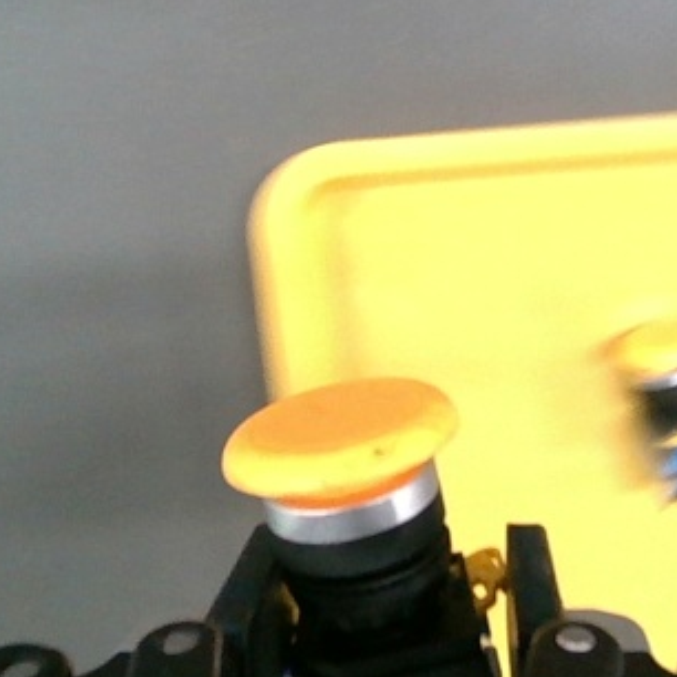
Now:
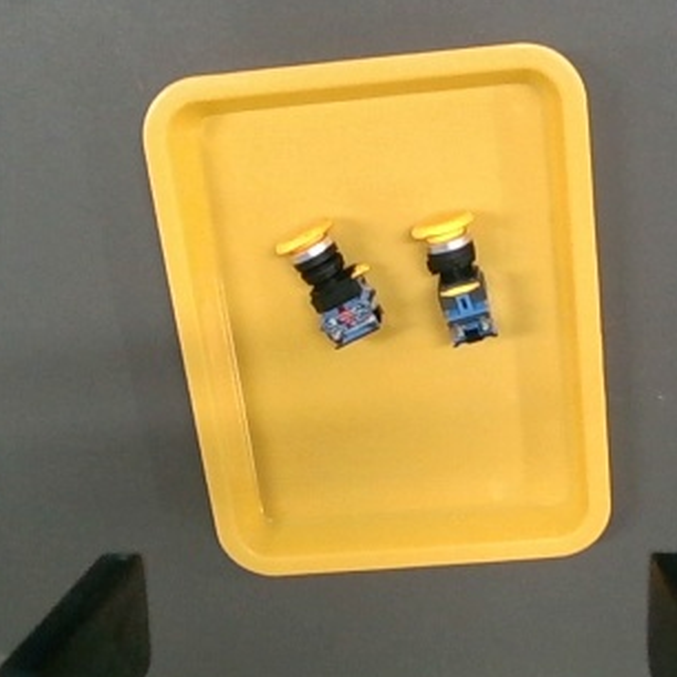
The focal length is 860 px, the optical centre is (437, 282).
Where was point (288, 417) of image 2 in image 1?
hidden
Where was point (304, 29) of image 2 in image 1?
[477, 74]
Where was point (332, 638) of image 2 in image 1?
out of view
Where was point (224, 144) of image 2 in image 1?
[355, 225]
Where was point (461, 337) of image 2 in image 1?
[675, 493]
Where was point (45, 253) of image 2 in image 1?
[88, 373]
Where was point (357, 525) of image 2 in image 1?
out of view
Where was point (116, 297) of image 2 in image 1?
[188, 431]
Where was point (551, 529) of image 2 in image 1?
out of view
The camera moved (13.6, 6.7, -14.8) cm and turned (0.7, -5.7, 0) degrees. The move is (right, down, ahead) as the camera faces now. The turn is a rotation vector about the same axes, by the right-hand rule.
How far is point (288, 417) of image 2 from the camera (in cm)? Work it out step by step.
In image 1: hidden, so can't triangulate
Depth ≈ 58.3 cm
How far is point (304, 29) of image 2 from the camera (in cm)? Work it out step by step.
In image 1: (477, 74)
Lens distortion: small
Without the rotation = (477, 74) rotated by (-0.7, 5.7, 0) degrees = (563, 83)
Shift in x = 563 - 304 = 259 px
Pixels from centre = 563 - 437 = 126 px
Depth = (focal length × move right - pixels from centre × move ahead) / shift = (860 × 13.6 - 126 × (-14.8)) / 259 = (11696 - (-1864.8)) / 259 = 13560.8 / 259 = 52.4 cm
